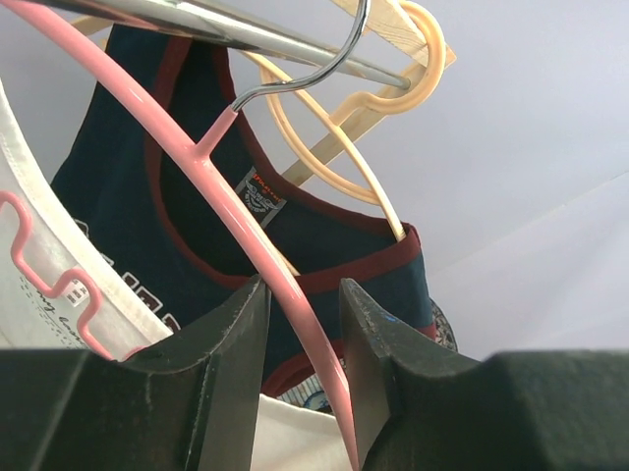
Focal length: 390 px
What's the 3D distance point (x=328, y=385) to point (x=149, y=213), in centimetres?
It comes to 25.0 centimetres.
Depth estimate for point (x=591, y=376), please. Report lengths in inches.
The camera is 1.3 inches from point (x=591, y=376).
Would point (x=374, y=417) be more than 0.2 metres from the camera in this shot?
no
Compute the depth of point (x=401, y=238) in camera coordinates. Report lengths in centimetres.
It's about 27.8 centimetres away.
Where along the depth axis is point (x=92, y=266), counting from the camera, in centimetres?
Around 16.3 centimetres.
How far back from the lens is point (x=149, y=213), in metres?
0.327 metres, roughly.
